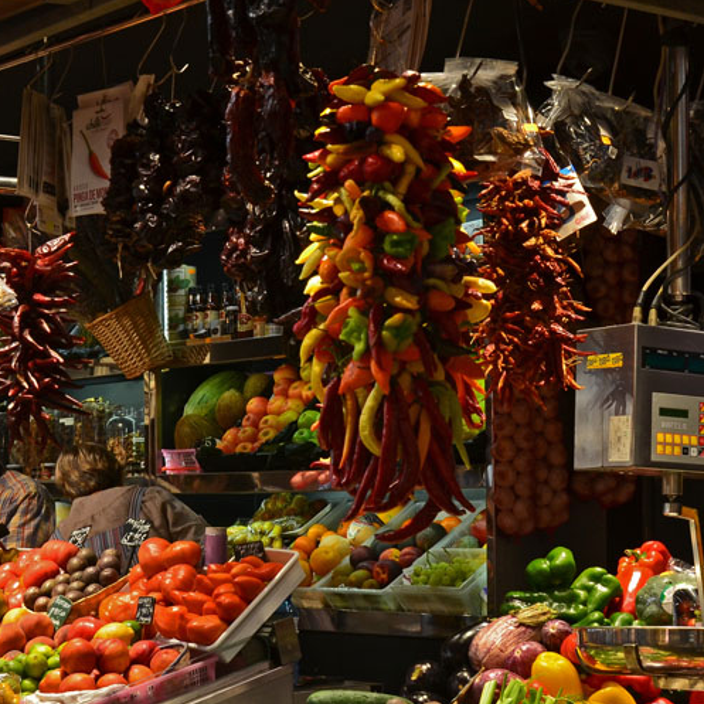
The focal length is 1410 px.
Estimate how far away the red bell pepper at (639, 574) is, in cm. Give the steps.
Opposite edges: (667, 548), (619, 610)
Physical span ~ 26.3 cm
Span in the image = sqrt((667 - 619)**2 + (610 - 548)**2) = 78 px
Depth = focal length * physical span / span in the image = 1410 * 26.3 / 78 = 475.4 cm
